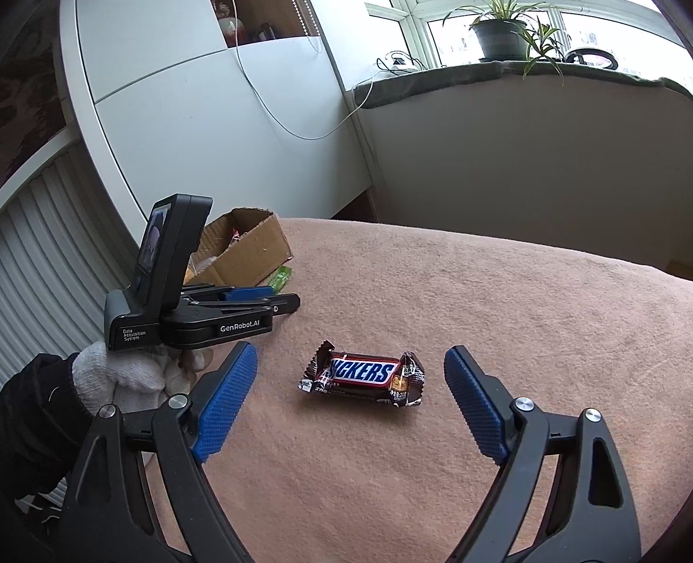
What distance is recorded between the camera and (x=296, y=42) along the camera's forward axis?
0.491 m

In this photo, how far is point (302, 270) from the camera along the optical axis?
0.312 meters

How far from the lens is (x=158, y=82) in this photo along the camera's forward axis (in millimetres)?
309

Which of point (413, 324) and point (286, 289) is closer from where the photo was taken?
point (413, 324)

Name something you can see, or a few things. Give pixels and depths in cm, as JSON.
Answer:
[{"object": "box", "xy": [244, 248], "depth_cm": 29.4}]

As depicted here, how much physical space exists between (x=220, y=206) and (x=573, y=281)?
568mm

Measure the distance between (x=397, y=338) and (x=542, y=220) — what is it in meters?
0.597

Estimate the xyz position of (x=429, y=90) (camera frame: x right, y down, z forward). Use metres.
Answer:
(0.197, -0.455, 0.512)

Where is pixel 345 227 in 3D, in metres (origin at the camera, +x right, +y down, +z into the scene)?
(-0.001, -0.071, 0.358)

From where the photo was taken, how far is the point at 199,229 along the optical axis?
15.5cm

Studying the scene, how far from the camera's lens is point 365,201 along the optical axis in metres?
0.867

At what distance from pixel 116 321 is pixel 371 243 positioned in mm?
264

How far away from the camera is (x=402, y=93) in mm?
556

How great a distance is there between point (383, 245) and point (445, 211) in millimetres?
512

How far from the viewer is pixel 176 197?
0.139 metres

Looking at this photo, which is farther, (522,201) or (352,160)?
(352,160)

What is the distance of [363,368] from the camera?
0.167 meters

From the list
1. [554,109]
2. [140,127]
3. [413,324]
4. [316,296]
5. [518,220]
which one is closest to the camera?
[413,324]
